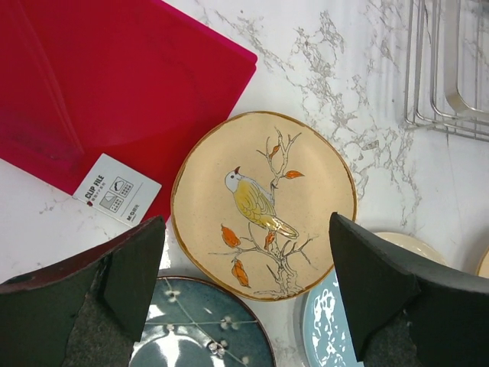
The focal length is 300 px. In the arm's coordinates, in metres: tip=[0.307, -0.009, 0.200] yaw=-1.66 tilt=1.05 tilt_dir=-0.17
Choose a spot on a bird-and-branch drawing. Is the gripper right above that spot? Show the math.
Bird-and-branch drawing: at (280, 244)
Going straight down, the gripper lands at: (223, 229)
Gap right in the picture ≈ 0.065 m
Gap up in the picture ≈ -0.016 m
Picture right, in the arm's axes = (cos(yaw), sin(yaw)) = (cos(-1.66), sin(-1.66)) = (-0.089, -0.996)
Picture up, in the arm's axes = (-sin(yaw), cos(yaw)) = (0.996, -0.089)
Move = gap right × picture right + gap up × picture up = 0.065 × (-0.089, -0.996) + (-0.016) × (0.996, -0.089) = (-0.022, -0.063) m
New position = tip + move = (0.307, -0.009) + (-0.022, -0.063) = (0.285, -0.072) m
Length of the move = √((-0.022)² + (-0.063)²) = 0.067 m
Lined up (within 0.02 m)? 0.067 ≥ 0.02, so no
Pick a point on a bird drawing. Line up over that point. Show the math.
Bird drawing: at (255, 202)
Going straight down, the gripper lands at: (223, 229)
Gap right in the picture ≈ 0.036 m
Gap up in the picture ≈ 0.028 m
Picture right, in the arm's axes = (cos(yaw), sin(yaw)) = (cos(-1.66), sin(-1.66)) = (-0.089, -0.996)
Picture up, in the arm's axes = (-sin(yaw), cos(yaw)) = (0.996, -0.089)
Move = gap right × picture right + gap up × picture up = 0.036 × (-0.089, -0.996) + 0.028 × (0.996, -0.089) = (0.025, -0.038) m
New position = tip + move = (0.307, -0.009) + (0.025, -0.038) = (0.332, -0.047) m
Length of the move = √(0.025² + (-0.038)²) = 0.045 m
Lined up to begin with (within 0.02 m)? 0.045 ≥ 0.02, so no
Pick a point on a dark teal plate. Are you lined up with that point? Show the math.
Dark teal plate: at (199, 325)
Going straight down, the gripper lands at: (223, 229)
Gap right in the picture ≈ -0.023 m
Gap up in the picture ≈ -0.098 m
Picture right, in the arm's axes = (cos(yaw), sin(yaw)) = (cos(-1.66), sin(-1.66)) = (-0.089, -0.996)
Picture up, in the arm's axes = (-sin(yaw), cos(yaw)) = (0.996, -0.089)
Move = gap right × picture right + gap up × picture up = -0.023 × (-0.089, -0.996) + (-0.098) × (0.996, -0.089) = (-0.096, 0.032) m
New position = tip + move = (0.307, -0.009) + (-0.096, 0.032) = (0.211, 0.023) m
Length of the move = √((-0.096)² + 0.032²) = 0.101 m
Lined up (within 0.02 m)? 0.101 ≥ 0.02, so no
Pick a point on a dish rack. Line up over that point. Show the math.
Dish rack: at (447, 65)
Going straight down, the gripper lands at: (223, 229)
Gap right in the picture ≈ 0.310 m
Gap up in the picture ≈ 0.226 m
Picture right, in the arm's axes = (cos(yaw), sin(yaw)) = (cos(-1.66), sin(-1.66)) = (-0.089, -0.996)
Picture up, in the arm's axes = (-sin(yaw), cos(yaw)) = (0.996, -0.089)
Move = gap right × picture right + gap up × picture up = 0.310 × (-0.089, -0.996) + 0.226 × (0.996, -0.089) = (0.198, -0.329) m
New position = tip + move = (0.307, -0.009) + (0.198, -0.329) = (0.505, -0.338) m
Length of the move = √(0.198² + (-0.329)²) = 0.384 m
Lined up to begin with (within 0.02 m)? 0.384 ≥ 0.02, so no
